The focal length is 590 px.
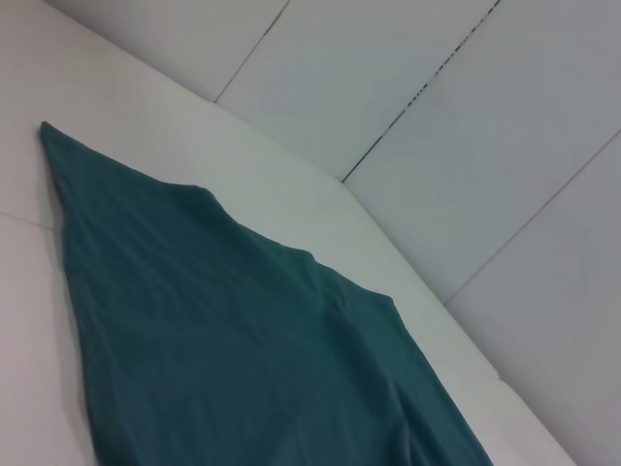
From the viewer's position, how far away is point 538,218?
1.041 meters

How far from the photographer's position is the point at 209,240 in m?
0.580

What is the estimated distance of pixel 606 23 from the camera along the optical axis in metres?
1.032

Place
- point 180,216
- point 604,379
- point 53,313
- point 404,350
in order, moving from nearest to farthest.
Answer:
point 53,313 → point 180,216 → point 404,350 → point 604,379

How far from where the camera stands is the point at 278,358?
0.489 m

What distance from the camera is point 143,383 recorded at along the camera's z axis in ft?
1.128

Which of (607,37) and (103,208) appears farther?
(607,37)

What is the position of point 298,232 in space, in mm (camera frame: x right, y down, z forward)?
(-8, -7, 827)

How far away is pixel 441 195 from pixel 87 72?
706mm

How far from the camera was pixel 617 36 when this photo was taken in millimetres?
1017

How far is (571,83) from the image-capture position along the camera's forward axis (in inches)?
41.50

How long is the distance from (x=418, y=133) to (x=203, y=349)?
3.045 ft

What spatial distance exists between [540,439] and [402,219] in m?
0.520

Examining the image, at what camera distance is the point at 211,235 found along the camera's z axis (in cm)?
59.0

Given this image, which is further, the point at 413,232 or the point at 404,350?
the point at 413,232

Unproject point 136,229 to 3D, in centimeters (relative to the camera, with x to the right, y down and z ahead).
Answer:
(-14.1, -0.6, 49.8)

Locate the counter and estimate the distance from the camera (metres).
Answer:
(147,108), 0.799 metres

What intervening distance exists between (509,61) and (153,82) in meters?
0.667
